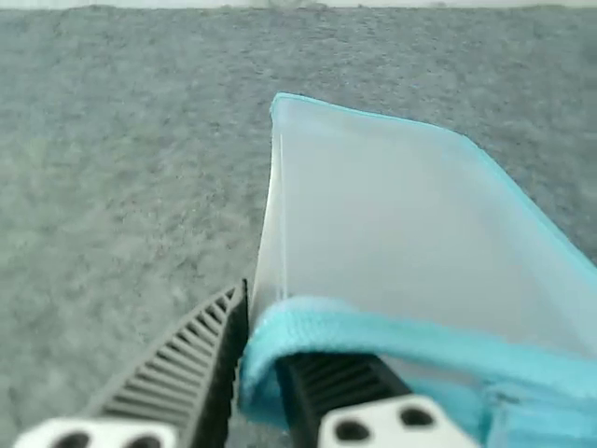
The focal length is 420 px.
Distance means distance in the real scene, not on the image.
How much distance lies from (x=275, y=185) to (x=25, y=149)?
0.152m

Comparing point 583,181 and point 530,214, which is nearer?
point 530,214

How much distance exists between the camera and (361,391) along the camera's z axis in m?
0.086

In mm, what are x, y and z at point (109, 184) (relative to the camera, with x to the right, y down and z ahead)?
(-105, -23, 237)

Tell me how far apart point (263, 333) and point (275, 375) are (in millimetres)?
12

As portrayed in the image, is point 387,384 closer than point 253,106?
Yes

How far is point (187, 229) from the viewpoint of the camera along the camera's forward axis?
0.725 ft

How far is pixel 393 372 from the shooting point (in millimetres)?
91

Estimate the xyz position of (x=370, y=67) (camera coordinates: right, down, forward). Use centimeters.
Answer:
(5.6, -12.0, 32.2)

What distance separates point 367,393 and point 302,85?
258 millimetres

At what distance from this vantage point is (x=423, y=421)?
0.076m

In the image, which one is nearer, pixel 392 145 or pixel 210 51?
pixel 392 145

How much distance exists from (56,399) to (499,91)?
329 mm

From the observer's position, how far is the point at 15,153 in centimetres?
24.7

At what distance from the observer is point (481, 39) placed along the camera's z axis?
1.165ft

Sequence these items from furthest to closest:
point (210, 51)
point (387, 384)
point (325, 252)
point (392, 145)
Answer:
point (210, 51)
point (392, 145)
point (325, 252)
point (387, 384)

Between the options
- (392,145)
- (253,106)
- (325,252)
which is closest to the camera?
(325,252)

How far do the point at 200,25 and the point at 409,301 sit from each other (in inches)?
11.30

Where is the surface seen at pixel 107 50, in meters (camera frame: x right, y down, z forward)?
(-0.141, -0.130, 0.315)

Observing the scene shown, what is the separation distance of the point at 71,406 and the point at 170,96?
0.200m

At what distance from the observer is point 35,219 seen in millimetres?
218

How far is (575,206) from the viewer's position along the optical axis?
24.4cm

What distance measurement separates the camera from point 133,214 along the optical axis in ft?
0.739
